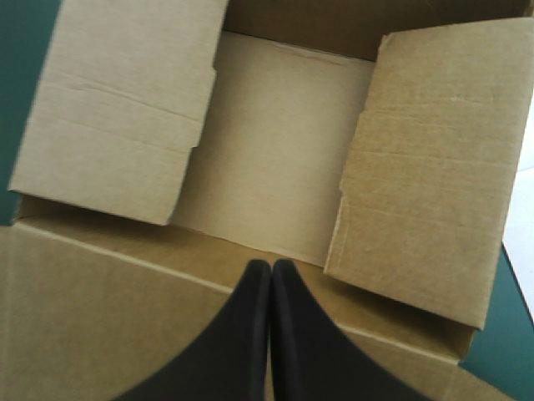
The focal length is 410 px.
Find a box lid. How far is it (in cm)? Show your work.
Pixel: (429, 173)
Edges: (402, 301), (460, 24)
Apparent span = √((460 − 402)² + (301 − 24)²) = 283 px
True span ≈ 15.6 cm
Distance from the camera = focal length × true span / apparent span = 410 × 15.6 / 283 = 22.6 cm
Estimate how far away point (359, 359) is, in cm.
7.2
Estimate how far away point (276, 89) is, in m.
0.365
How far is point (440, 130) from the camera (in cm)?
22.2
